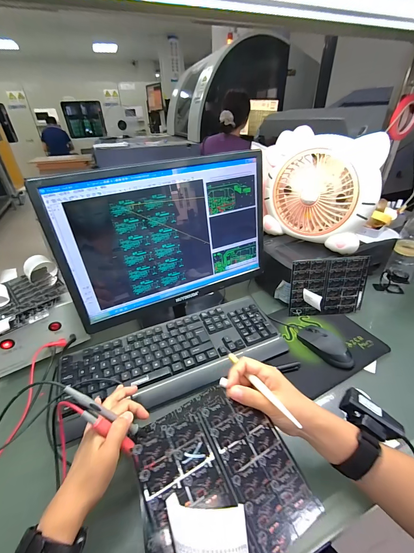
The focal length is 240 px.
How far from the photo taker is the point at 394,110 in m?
0.71

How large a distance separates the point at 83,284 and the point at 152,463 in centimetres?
32.4

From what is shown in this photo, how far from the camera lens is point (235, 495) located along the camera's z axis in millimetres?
252

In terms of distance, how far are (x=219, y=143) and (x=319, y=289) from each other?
1.35 metres

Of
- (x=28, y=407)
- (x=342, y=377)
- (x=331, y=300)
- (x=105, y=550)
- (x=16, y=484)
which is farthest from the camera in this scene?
(x=331, y=300)

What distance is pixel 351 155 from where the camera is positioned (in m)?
0.51

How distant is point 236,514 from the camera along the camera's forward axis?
232mm

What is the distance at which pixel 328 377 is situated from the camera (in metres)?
0.48

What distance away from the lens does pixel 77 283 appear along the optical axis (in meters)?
0.45

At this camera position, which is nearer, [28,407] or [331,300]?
[28,407]

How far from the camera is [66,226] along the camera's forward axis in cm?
41.3

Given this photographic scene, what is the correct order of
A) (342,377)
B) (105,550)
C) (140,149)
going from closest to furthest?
1. (105,550)
2. (342,377)
3. (140,149)

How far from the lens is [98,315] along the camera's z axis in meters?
0.49

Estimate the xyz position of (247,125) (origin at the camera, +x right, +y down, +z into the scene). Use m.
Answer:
(0.371, -1.364, 2.223)

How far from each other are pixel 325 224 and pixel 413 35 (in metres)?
0.55

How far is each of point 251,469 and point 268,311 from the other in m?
0.45

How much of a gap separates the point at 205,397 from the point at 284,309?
32.3 centimetres

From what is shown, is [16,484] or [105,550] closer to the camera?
[105,550]

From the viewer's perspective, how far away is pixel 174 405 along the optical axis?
425mm

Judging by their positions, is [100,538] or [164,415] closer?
[100,538]

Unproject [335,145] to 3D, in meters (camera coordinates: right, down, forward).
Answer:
(0.276, -0.281, 0.526)

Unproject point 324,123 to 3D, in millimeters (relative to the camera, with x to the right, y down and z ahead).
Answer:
(724, -937, 1503)

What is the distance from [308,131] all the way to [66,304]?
63.4 cm
